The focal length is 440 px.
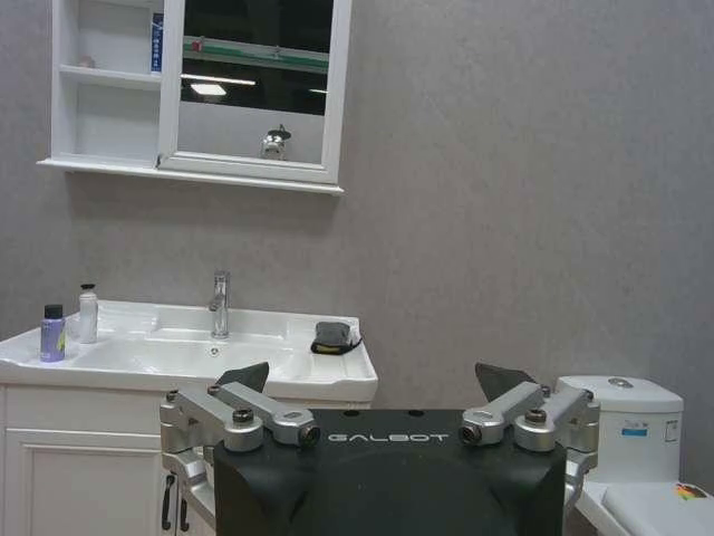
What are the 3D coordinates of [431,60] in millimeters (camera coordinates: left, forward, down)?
(-224, 1225, -594)

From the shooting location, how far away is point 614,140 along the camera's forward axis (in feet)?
4.215

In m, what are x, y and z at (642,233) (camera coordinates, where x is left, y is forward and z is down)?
(-0.890, 1.326, -0.114)

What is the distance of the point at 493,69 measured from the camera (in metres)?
1.239

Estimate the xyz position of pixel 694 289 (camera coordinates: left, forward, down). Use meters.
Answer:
(-1.080, 1.361, 0.059)

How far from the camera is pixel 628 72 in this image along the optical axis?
49.68 inches

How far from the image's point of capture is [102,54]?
115.7cm

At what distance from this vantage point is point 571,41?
4.072 feet

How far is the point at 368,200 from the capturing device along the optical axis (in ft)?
4.157

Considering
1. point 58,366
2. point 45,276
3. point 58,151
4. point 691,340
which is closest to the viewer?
point 58,366

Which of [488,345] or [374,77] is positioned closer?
[374,77]

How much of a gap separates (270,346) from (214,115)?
645 mm

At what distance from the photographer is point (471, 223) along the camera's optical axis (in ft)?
4.240

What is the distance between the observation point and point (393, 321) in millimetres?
1316

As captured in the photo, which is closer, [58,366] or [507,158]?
[58,366]

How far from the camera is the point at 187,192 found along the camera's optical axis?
122.8cm

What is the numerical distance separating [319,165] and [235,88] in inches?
11.97

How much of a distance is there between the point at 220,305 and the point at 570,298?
1046 millimetres

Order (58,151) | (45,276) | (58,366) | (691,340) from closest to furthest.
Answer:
(58,366)
(58,151)
(45,276)
(691,340)

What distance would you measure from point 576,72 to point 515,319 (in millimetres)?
747

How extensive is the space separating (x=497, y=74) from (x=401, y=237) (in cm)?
53.9

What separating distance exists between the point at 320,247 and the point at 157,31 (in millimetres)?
719

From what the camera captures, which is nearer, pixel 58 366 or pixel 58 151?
pixel 58 366
